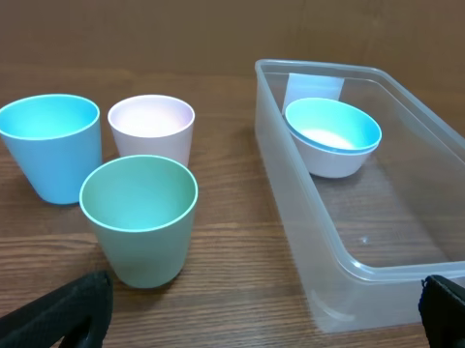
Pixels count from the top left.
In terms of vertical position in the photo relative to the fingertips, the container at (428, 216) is further up.
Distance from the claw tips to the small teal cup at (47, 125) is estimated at 30cm.
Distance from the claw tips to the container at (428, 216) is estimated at 31cm.
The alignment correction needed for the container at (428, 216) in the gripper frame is 18cm to the right and 12cm down.
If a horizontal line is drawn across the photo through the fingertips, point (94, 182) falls above it.
